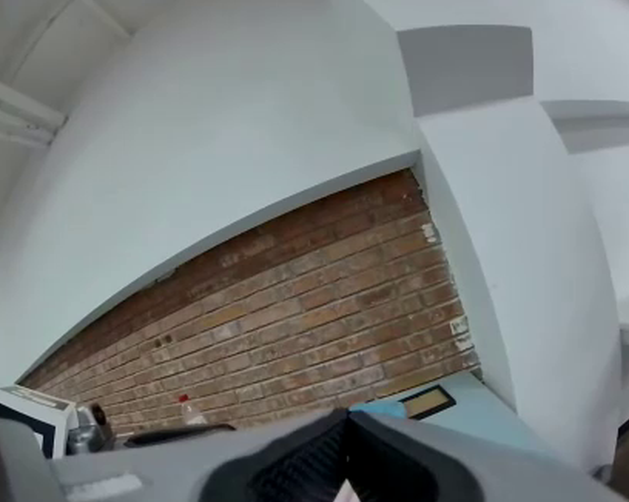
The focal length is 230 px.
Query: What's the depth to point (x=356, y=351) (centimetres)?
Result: 68 centimetres
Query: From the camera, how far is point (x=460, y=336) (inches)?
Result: 24 inches
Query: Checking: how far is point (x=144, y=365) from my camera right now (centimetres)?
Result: 86 centimetres
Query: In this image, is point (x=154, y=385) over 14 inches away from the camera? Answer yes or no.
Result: yes
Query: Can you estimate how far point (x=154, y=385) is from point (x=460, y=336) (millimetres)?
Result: 1241 millimetres
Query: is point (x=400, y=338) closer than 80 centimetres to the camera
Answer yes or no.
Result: yes
